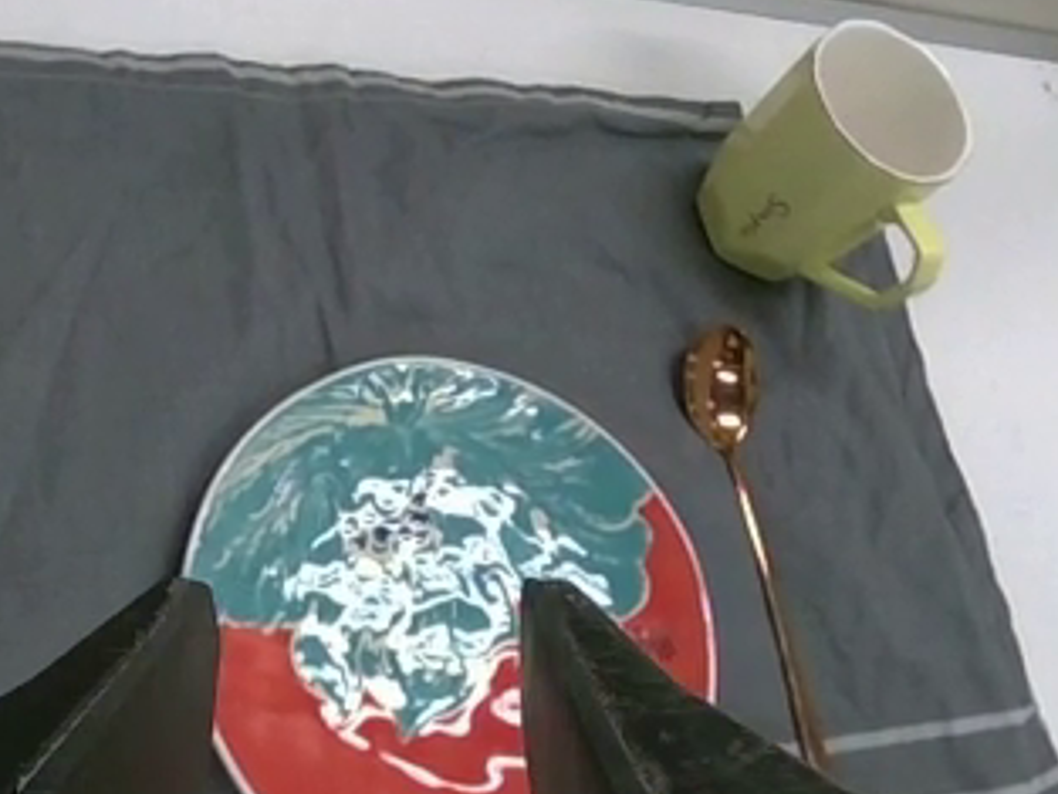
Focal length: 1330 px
Which one is more distant from the lens: the mug or the grey placemat at (x=59, y=268)?
The mug.
Compute the norm of the vector from the plate at (x=376, y=525) to the grey placemat at (x=59, y=268).
Approximately 158 mm.
Let's figure out how wide the mug is.
Approximately 95 mm.
